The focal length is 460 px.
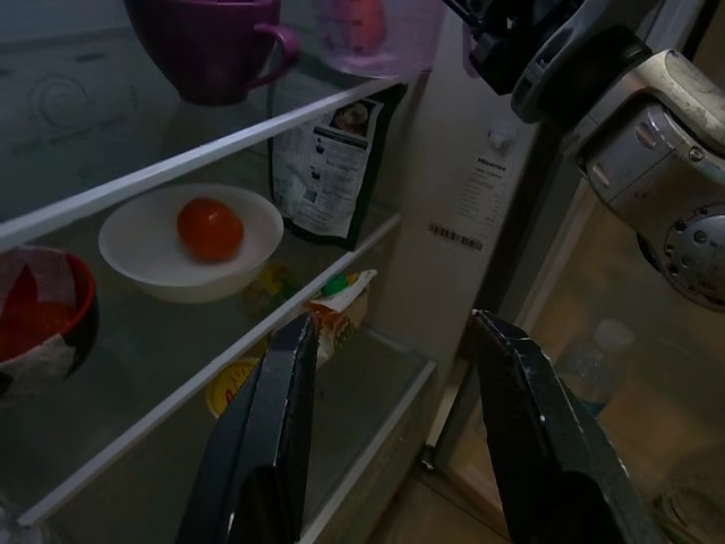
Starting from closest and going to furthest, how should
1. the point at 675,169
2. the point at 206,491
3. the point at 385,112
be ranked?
1. the point at 206,491
2. the point at 675,169
3. the point at 385,112

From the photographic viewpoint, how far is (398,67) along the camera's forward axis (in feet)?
1.33

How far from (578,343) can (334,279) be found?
0.27m

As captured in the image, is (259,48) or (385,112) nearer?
(259,48)

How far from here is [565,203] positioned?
0.44 metres

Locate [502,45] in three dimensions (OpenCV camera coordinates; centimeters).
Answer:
(6.7, -10.9, 21.7)

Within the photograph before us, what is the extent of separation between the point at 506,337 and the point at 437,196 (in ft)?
1.56

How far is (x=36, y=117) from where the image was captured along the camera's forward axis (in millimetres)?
445

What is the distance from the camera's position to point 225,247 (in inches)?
17.37

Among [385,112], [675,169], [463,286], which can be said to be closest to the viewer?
[675,169]

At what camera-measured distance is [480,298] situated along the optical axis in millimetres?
595

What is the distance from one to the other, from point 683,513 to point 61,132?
79.8 cm

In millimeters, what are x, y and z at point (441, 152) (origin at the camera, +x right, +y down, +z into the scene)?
(90, -139, 518)

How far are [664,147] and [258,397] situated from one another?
0.19 metres

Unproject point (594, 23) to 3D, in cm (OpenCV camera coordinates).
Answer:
(9.3, -10.0, 18.0)

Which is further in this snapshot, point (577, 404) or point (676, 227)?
point (676, 227)

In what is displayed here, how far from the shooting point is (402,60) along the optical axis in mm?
410

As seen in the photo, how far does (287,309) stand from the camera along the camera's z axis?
42.3 cm

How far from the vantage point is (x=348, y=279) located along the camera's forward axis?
1.636 ft

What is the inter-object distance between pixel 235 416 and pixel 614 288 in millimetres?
470

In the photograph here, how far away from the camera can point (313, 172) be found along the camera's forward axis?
47.7 cm

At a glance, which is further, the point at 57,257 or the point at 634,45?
the point at 57,257

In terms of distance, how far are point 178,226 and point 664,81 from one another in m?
0.39
